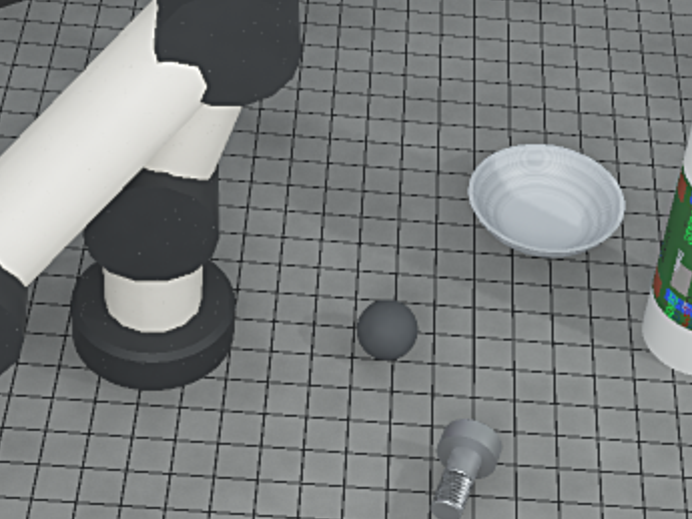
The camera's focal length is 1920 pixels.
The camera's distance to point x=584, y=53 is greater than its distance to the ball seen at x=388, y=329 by 0.27 metres.
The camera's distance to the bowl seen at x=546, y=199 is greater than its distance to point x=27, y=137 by 0.31 metres.
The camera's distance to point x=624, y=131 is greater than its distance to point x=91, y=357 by 0.21 metres.
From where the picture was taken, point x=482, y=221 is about 1.31 metres away.
